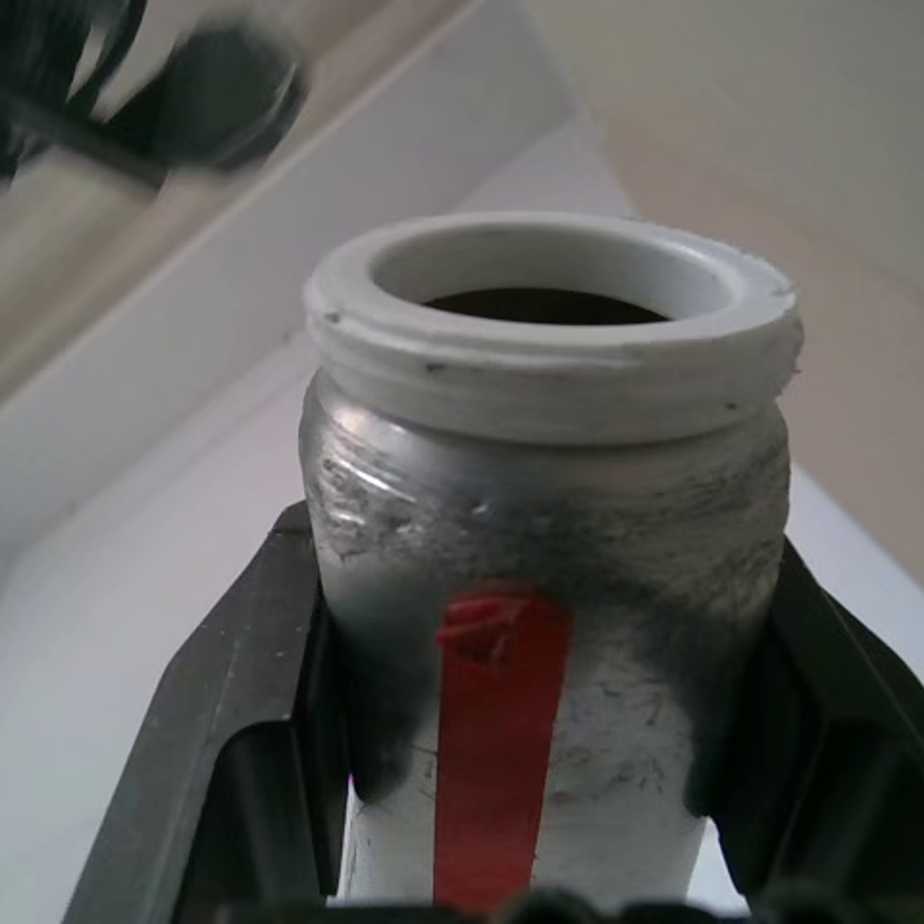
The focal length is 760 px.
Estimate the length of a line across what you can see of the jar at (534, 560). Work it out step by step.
Physical size ≈ 4.1 cm
Endpoints: (315, 552), (779, 571)
Size in the image = √((779 - 315)² + (571 - 552)²) = 464 px
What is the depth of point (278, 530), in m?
0.078
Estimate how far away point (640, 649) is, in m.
0.060
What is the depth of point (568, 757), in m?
0.065
